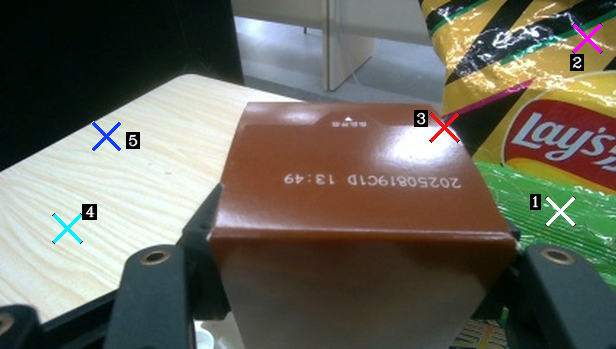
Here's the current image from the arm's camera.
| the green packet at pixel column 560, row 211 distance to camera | 0.116 m |
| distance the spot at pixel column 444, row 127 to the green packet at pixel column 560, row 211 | 0.064 m |
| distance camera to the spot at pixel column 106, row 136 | 0.422 m |
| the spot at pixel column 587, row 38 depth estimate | 0.110 m |
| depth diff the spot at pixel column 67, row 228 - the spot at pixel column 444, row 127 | 0.215 m |
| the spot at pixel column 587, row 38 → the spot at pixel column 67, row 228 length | 0.400 m |
